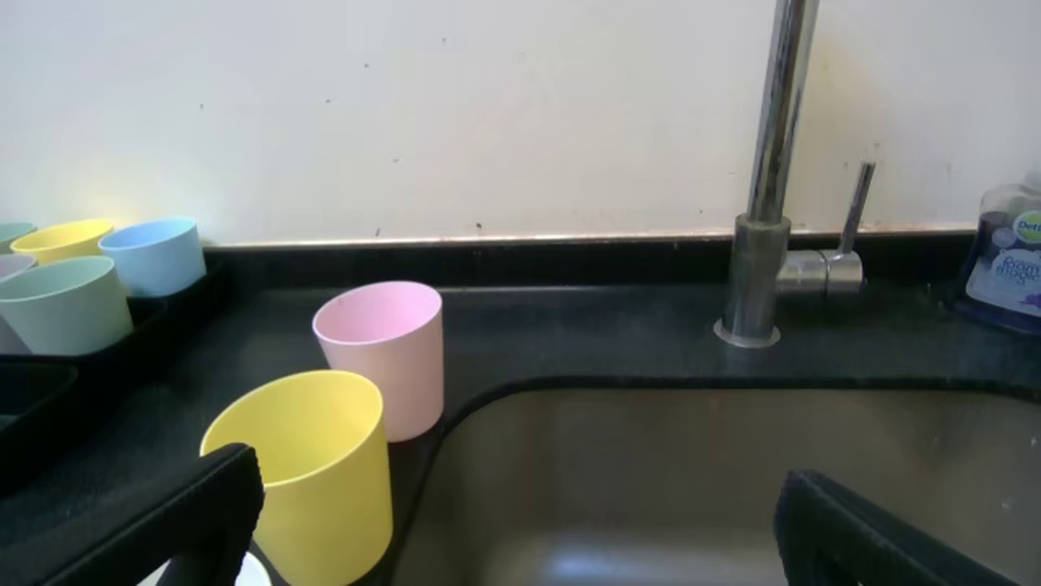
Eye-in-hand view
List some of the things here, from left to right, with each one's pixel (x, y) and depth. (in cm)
black tray: [49, 406]; 33.3 cm
yellow cup: [62, 241]; 49.7 cm
light green cup: [70, 306]; 37.8 cm
light blue cup: [160, 258]; 45.6 cm
yellow cup: [317, 438]; 27.6 cm
pink cup: [389, 334]; 34.2 cm
sink: [565, 487]; 42.7 cm
metal faucet: [762, 266]; 37.5 cm
soap bottle: [999, 284]; 40.2 cm

